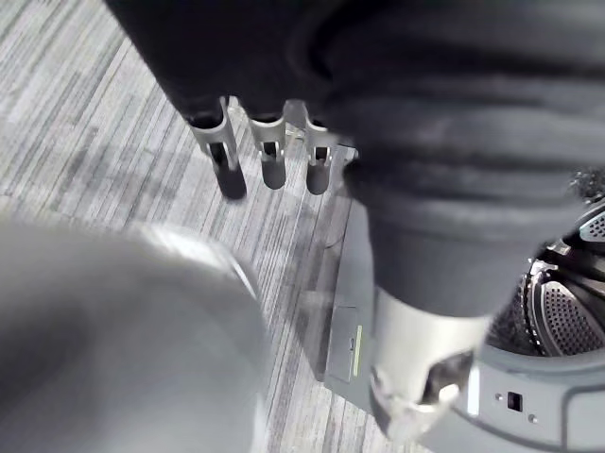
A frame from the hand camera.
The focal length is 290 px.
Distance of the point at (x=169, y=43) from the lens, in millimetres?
approximately 63 mm
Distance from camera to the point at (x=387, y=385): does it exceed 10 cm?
no
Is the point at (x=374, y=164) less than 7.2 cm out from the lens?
yes
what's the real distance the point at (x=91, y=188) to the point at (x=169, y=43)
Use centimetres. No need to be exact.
approximately 58 cm
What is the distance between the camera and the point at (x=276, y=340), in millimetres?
approximately 606 mm
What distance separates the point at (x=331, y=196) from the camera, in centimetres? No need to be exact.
approximately 72 cm
